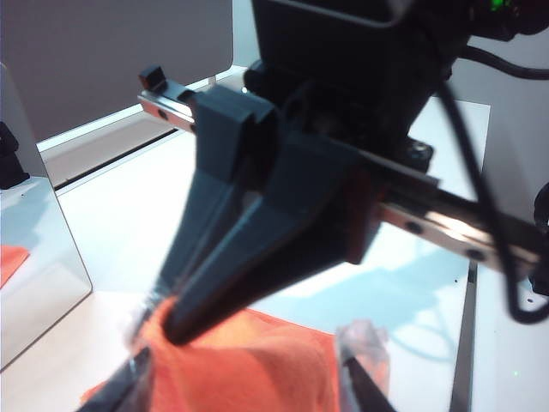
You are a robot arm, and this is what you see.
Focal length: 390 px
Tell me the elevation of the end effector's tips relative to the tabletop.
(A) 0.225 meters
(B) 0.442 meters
(A)
